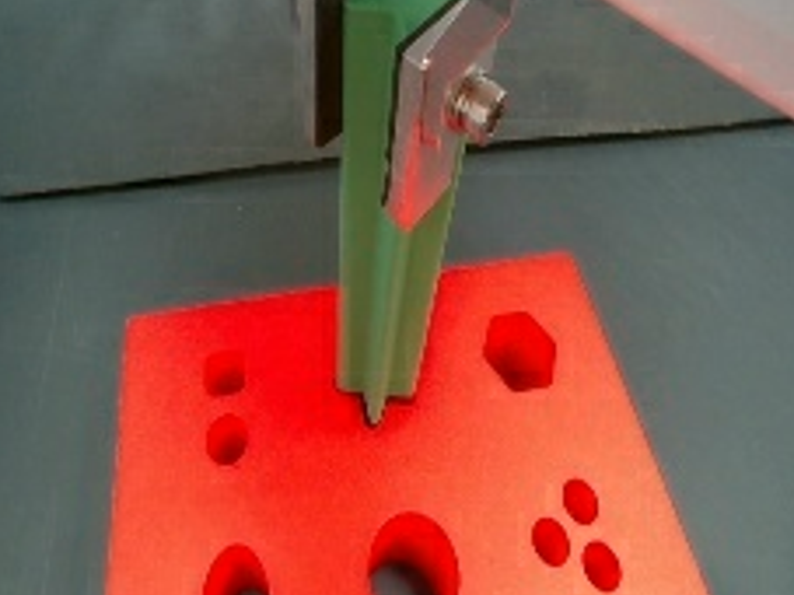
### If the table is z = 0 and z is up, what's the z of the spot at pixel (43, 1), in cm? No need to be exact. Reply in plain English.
The spot at pixel (43, 1) is 8 cm above the table.

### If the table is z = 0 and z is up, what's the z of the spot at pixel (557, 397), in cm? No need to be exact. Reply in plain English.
Measured up from the table, the spot at pixel (557, 397) is at 5 cm.

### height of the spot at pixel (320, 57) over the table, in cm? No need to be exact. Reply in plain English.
Relative to the table, the height of the spot at pixel (320, 57) is 19 cm.

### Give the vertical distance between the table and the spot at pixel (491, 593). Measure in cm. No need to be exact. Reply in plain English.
Relative to the table, the height of the spot at pixel (491, 593) is 5 cm.

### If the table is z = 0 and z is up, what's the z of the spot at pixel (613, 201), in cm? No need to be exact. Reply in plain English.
Relative to the table, the height of the spot at pixel (613, 201) is 0 cm.

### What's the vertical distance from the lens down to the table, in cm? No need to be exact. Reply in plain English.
The lens's height over the table is 27 cm.

